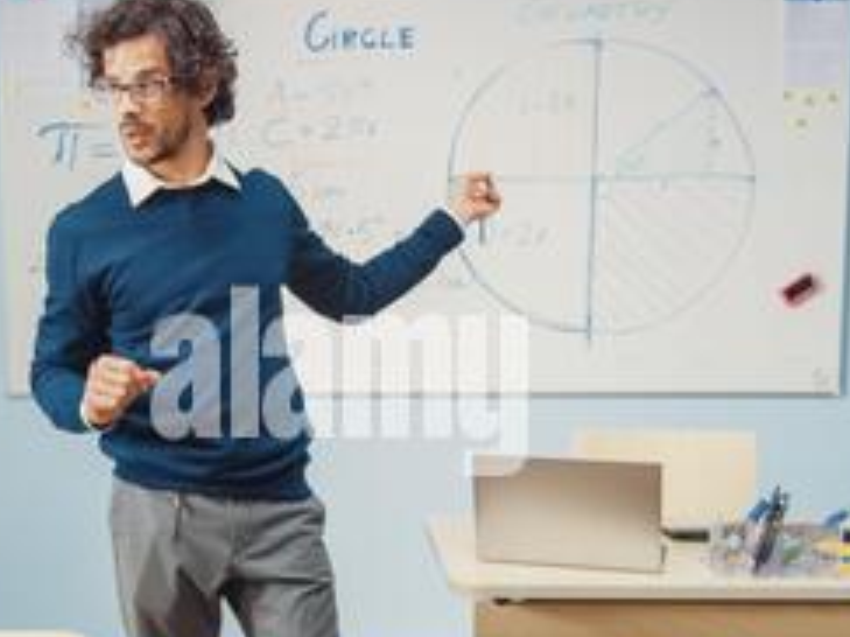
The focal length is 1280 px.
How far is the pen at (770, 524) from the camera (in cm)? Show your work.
Edge pixels: (781, 487), (755, 573)
Real size parallel to the image plane ≈ 14.5 cm
Apparent size = √((781 − 755)² + (573 − 487)²) = 90 px
Distance = focal length × real size / apparent size = 1280 × 14.5 / 90 = 206.2 cm
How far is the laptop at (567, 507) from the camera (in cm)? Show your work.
Edge pixels: (473, 507), (661, 518)
Real size parallel to the image plane ≈ 30.2 cm
Apparent size = √((661 − 473)² + (518 − 507)²) = 188 px
Distance = focal length × real size / apparent size = 1280 × 30.2 / 188 = 205.6 cm
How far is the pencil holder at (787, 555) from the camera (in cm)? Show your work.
Edge pixels: (709, 549), (838, 549)
Real size parallel to the image plane ≈ 21.2 cm
Apparent size = 838 − 709 = 129 px
Distance = focal length × real size / apparent size = 1280 × 21.2 / 129 = 210.4 cm
